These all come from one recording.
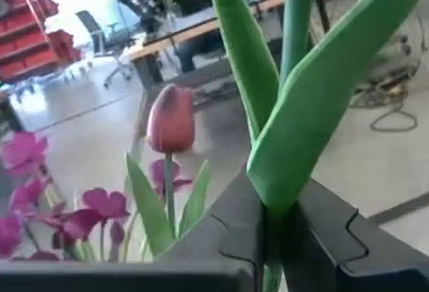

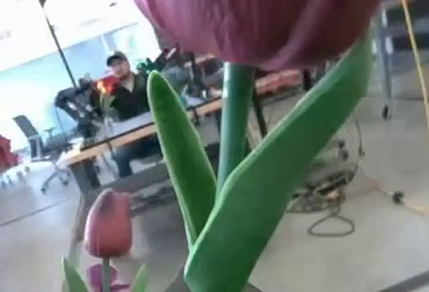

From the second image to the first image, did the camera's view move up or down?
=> Down.
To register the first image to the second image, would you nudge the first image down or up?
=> Down.
